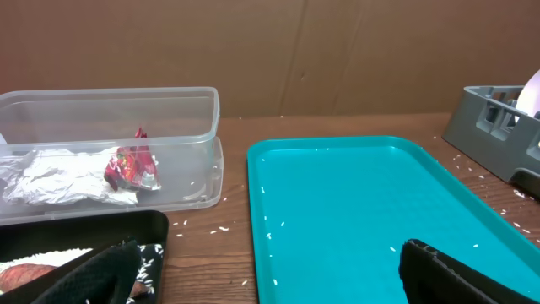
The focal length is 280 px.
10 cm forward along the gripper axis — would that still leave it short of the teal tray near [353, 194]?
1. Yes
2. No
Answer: 1
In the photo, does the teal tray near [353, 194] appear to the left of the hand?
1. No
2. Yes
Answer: 1
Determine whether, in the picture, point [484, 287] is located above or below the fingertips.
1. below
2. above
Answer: 1
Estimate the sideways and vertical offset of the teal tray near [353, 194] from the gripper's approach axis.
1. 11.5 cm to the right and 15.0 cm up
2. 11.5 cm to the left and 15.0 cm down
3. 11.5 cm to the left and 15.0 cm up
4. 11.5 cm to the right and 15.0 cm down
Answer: 4
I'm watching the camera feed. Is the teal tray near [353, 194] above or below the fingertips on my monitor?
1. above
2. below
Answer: 1
